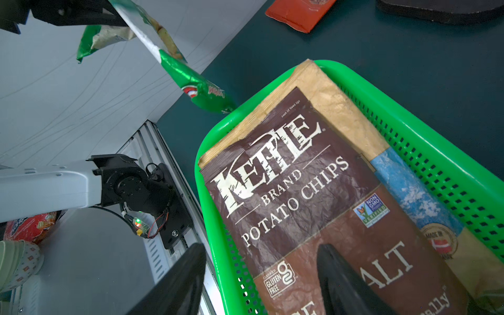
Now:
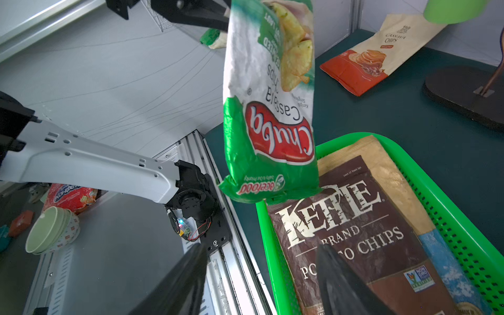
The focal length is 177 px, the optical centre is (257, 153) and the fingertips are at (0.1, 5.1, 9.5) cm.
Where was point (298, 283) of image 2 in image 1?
[242, 254]
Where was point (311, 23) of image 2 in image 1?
out of view
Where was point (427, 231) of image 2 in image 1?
[379, 153]
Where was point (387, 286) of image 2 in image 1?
[336, 230]
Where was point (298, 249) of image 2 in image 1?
[238, 215]
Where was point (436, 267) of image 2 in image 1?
[392, 192]
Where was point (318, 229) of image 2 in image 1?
[257, 185]
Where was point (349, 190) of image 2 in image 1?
[286, 130]
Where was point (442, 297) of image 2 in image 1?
[400, 225]
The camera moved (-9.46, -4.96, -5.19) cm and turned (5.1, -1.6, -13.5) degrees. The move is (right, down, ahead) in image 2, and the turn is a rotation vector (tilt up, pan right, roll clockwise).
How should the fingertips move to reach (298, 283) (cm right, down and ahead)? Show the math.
In image 1: (242, 254)
Lens distortion: small
Corrected for the turn = (242, 254) rotated by (-5.1, 1.6, 13.5) degrees = (220, 269)
Shift in x = 220 − 298 = -78 px
Pixels from centre = 220 − 257 = -37 px
Depth = (focal length × move right − pixels from centre × move ahead) / shift = (177 × (-9.46) − (-37) × (-5.19)) / (-78) = (-1674.42 − 192.03) / (-78) = -1866.45 / (-78) = 23.9 cm
Right of the camera ≈ 5.5 cm
Down from the camera ≈ 16.5 cm
Offset = (right, down, depth) − fingertips = (5.5, 16.5, 23.9) − (0.1, 5.1, 9.5) = (5.4, 11.4, 14.4) cm
Is that point where the fingertips would close? no
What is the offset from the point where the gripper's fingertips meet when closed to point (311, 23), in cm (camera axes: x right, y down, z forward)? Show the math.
In image 1: out of view, so can't triangulate
Depth by eye ≈ 19.1 cm
Right of the camera ≈ 5.8 cm
Down from the camera ≈ -13.1 cm
Offset = (right, down, depth) − fingertips = (5.8, -13.1, 19.1) − (0.1, 5.1, 9.5) = (5.7, -18.2, 9.6) cm
Is that point where the fingertips would close? no
